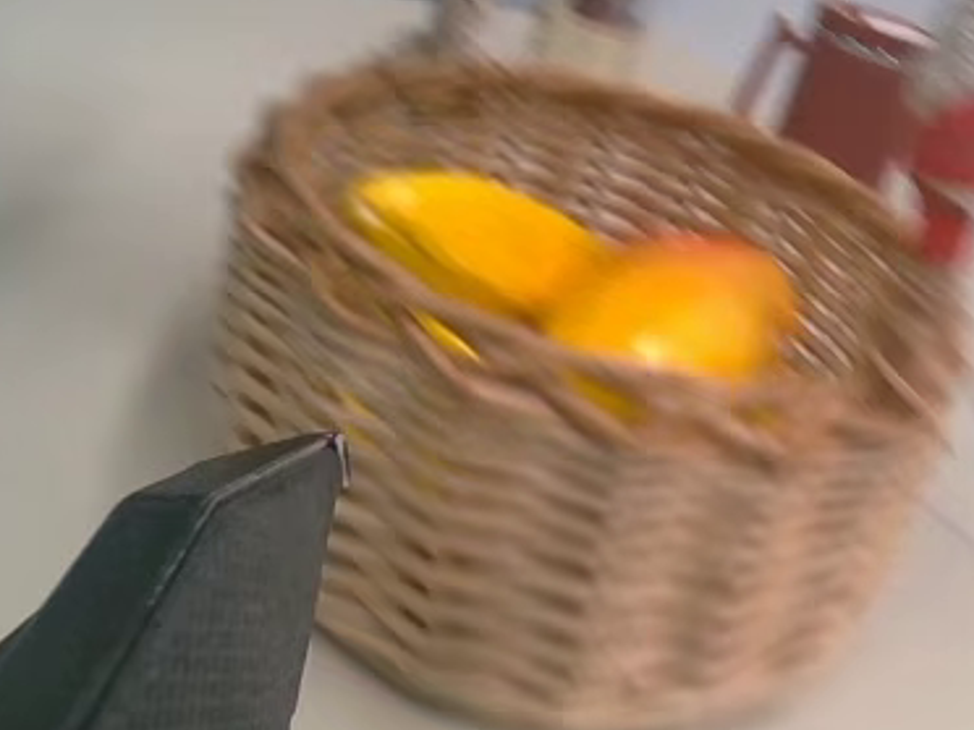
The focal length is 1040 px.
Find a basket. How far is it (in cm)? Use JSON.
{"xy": [585, 548], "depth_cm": 20.3}
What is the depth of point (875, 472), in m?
0.22
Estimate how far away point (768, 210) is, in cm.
34.8
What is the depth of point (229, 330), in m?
0.23
